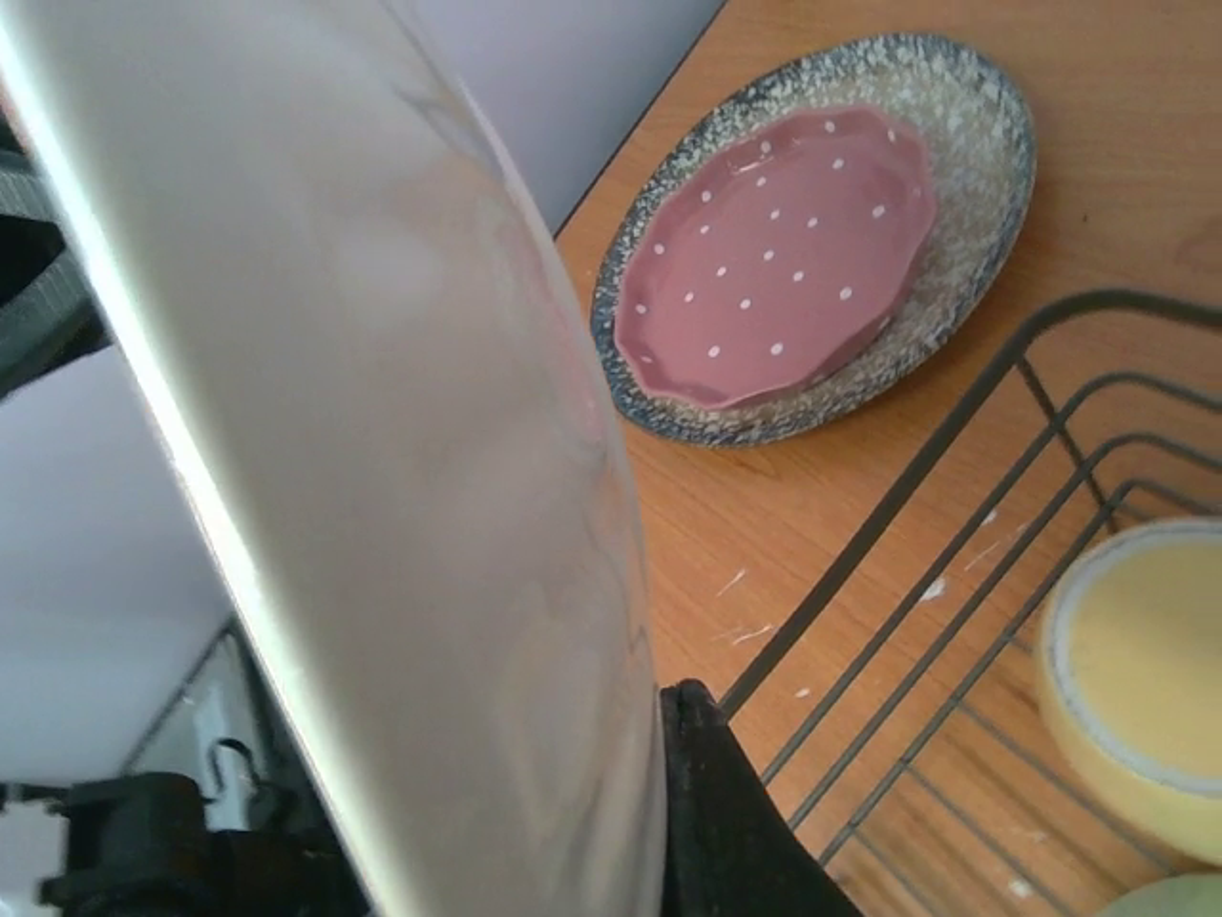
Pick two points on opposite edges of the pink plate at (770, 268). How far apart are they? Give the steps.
Physical size ≈ 19.3 cm
Edge pixels: (617, 344), (931, 181)
Apparent size = √((931 - 617)² + (344 - 181)²) = 354 px
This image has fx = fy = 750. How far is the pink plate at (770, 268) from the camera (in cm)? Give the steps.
Depth = focal length · physical size / apparent size = 750 · 19.3 / 354 = 40.9 cm
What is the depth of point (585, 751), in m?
0.071
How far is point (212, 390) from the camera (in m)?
0.050
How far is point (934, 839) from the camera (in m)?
0.275
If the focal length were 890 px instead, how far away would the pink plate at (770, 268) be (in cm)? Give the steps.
Depth = focal length · physical size / apparent size = 890 · 19.3 / 354 = 48.5 cm
